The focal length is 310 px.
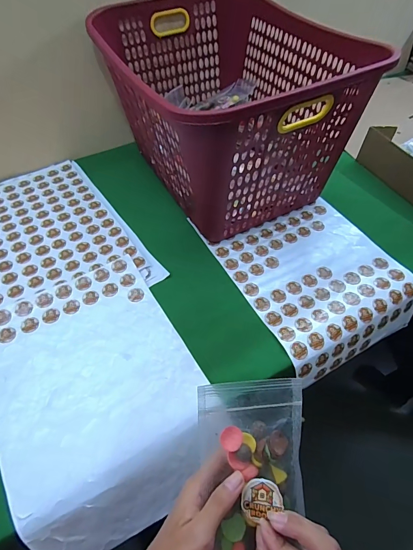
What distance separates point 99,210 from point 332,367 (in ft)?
2.088

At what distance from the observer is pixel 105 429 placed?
1.577ft

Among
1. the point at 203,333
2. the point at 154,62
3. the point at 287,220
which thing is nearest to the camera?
the point at 203,333

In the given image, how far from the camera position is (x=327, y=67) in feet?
2.273

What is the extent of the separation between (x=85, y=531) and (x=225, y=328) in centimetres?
37.3

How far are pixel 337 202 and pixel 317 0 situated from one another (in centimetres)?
64.9

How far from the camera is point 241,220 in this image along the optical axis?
688 mm

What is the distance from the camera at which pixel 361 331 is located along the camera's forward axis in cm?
58.7

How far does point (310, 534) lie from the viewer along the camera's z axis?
0.218 m

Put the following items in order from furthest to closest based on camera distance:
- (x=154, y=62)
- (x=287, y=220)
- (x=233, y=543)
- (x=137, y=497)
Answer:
1. (x=154, y=62)
2. (x=287, y=220)
3. (x=137, y=497)
4. (x=233, y=543)

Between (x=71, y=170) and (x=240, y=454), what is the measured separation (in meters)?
0.870

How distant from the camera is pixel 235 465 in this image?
0.256 meters

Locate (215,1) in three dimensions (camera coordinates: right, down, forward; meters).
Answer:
(0.022, -0.691, 0.832)

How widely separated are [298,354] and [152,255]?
14.27 inches

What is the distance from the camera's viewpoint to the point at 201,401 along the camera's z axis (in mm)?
261

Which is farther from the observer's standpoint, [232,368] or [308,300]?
[308,300]

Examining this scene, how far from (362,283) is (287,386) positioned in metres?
0.433

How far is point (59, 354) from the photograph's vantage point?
550 millimetres

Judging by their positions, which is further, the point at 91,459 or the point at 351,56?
the point at 351,56

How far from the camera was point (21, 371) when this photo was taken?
0.530m

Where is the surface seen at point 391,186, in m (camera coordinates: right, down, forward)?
(0.501, -0.239, 0.865)

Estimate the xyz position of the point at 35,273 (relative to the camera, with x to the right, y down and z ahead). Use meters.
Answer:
(-0.360, -0.002, 0.664)
